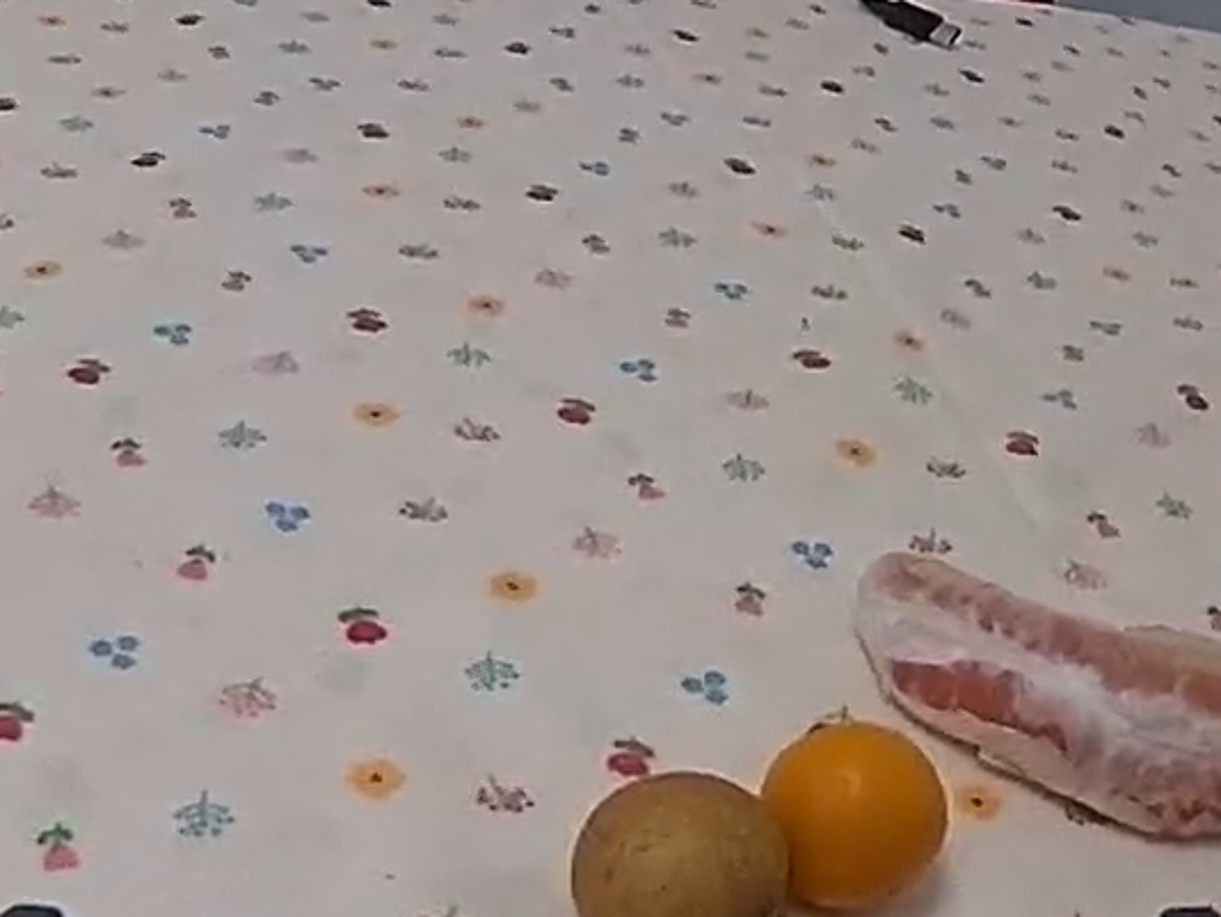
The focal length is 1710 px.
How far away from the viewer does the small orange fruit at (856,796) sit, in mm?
roughly 217 mm
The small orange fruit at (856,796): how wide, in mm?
roughly 22 mm
